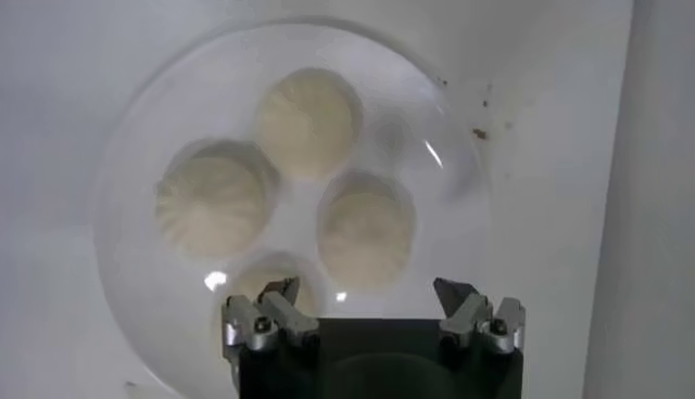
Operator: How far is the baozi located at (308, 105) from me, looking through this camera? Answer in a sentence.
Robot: That's 11.7 inches.
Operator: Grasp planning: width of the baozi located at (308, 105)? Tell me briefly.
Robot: Maybe 3.6 inches.
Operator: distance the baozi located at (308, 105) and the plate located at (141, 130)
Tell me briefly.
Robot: Roughly 5.1 inches in a straight line.
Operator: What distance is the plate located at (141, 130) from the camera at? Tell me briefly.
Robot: Close to 10.5 inches.
